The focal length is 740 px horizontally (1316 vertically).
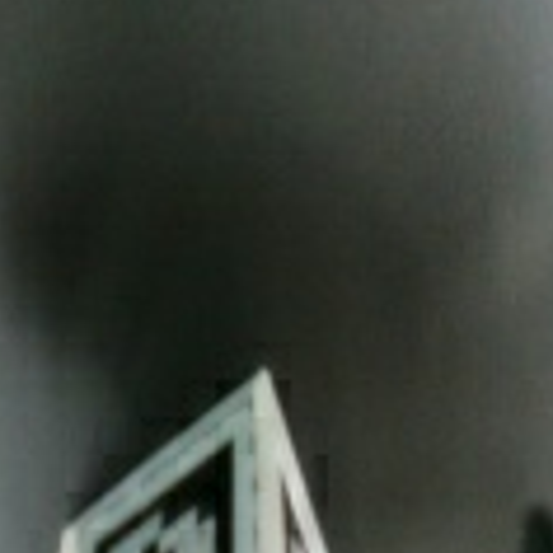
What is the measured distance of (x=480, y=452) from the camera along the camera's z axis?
99mm

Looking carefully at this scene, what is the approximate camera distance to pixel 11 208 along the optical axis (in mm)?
87

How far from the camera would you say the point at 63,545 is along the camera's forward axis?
96 millimetres

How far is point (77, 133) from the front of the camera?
0.280 feet

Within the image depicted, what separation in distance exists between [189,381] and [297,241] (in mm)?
17

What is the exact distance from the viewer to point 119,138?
0.281ft

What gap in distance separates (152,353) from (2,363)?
1.9cm

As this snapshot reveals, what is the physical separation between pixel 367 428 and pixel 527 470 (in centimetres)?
2.0

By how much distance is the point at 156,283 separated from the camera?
0.090 m

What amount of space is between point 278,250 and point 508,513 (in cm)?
3.6

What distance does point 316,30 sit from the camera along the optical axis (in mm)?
85

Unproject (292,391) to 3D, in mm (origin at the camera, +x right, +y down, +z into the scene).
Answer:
(2, 8, 95)

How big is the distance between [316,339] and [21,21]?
42 millimetres

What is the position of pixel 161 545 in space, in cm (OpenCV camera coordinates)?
(-1.3, 1.8, 8.7)

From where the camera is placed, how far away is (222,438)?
0.301ft

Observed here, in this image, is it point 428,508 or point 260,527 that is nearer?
point 260,527

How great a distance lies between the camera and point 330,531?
101 millimetres

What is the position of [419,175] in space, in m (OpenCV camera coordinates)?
(0.017, -0.007, 0.090)
